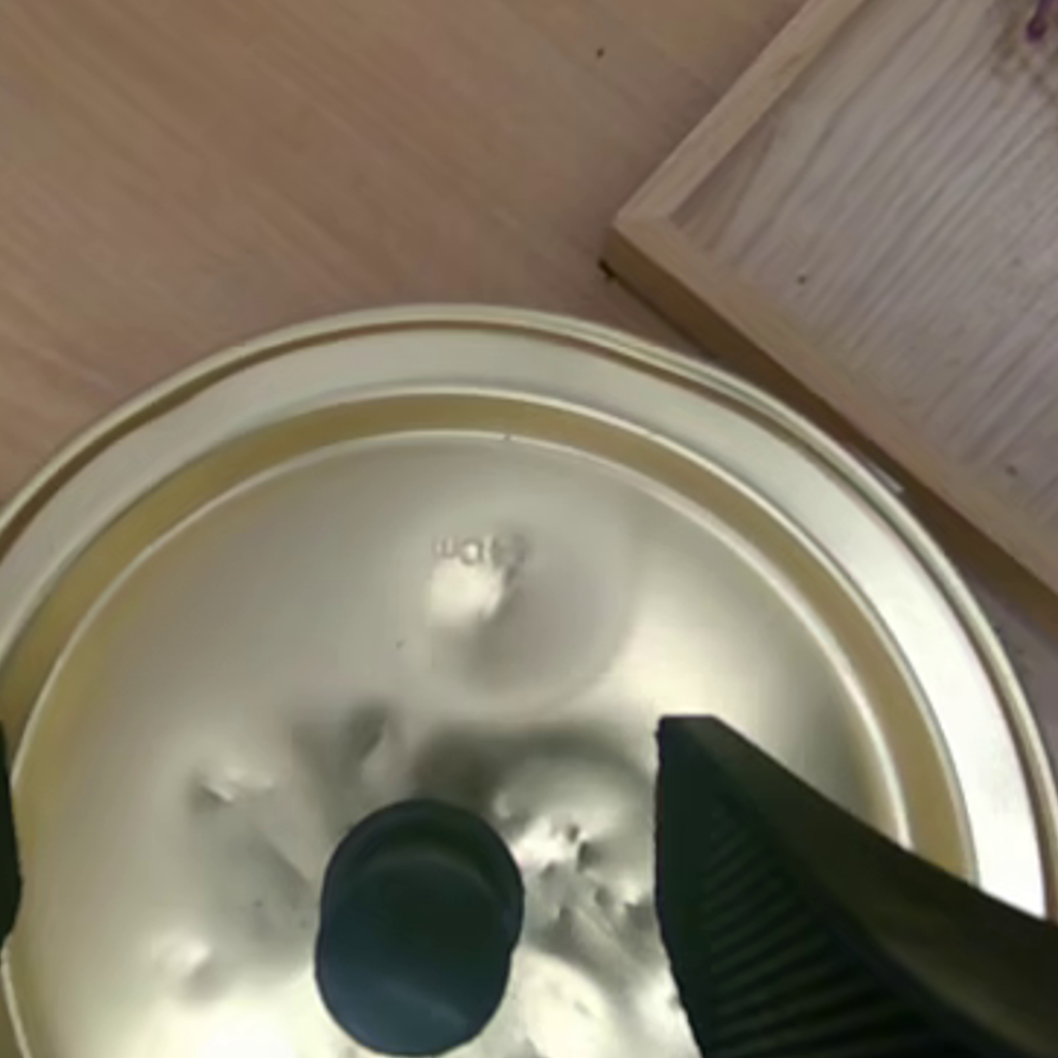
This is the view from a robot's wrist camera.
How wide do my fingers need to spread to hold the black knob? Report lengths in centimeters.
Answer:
2.4 cm
